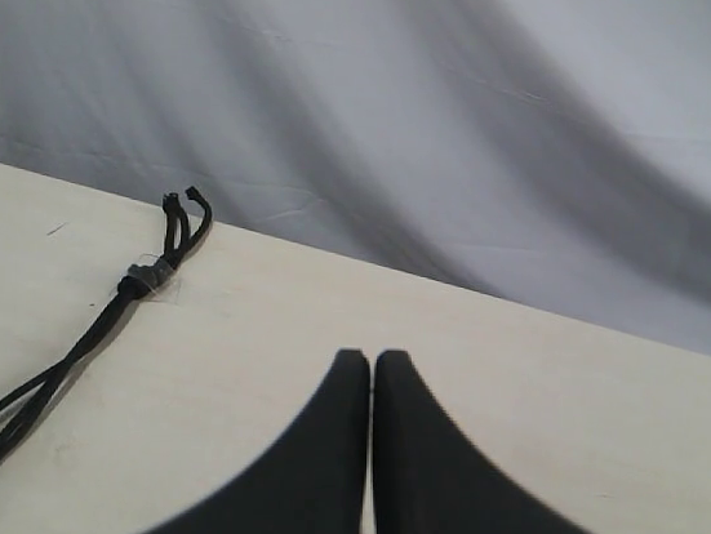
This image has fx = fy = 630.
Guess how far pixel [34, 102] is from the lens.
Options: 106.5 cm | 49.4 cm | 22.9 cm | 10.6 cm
106.5 cm
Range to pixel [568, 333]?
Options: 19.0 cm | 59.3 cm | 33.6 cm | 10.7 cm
59.3 cm
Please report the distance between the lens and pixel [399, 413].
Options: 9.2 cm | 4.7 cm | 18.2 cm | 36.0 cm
9.2 cm
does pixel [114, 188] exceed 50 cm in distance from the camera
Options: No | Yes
Yes
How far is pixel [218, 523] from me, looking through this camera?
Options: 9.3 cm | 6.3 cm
6.3 cm
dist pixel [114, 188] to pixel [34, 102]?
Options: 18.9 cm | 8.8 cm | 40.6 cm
18.9 cm
